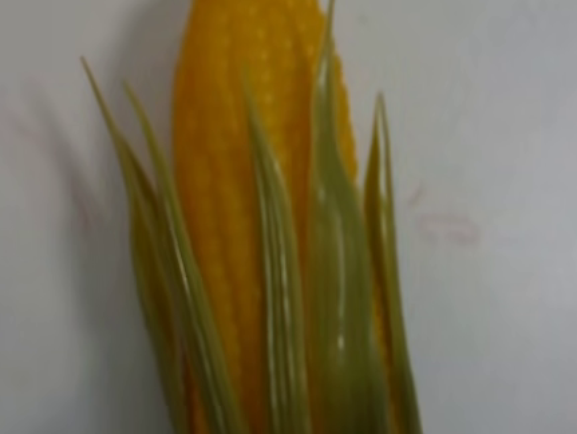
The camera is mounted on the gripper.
Operator: does point (534, 379) sit further than 40 centimeters away from the lens
Write 1 for yes and 0 for no.
Robot: 0
Operator: does point (509, 243) sit further than 50 centimeters away from the lens
Write 1 for yes and 0 for no.
Robot: 0
Operator: does point (491, 350) sit further than 30 centimeters away from the lens
Write 1 for yes and 0 for no.
Robot: 0
Operator: does point (509, 224) sit further than 30 centimeters away from the lens
Write 1 for yes and 0 for no.
Robot: 0
Operator: does point (325, 307) sit further than 20 centimeters away from the lens
Write 1 for yes and 0 for no.
Robot: 0
Operator: does point (415, 198) sit further than 8 centimeters away from the lens
Write 1 for yes and 0 for no.
Robot: 1
Operator: How far back from the lens is point (165, 344)? Roughly is fine. Reply in plain English.
Robot: The image puts point (165, 344) at a depth of 15 centimeters.
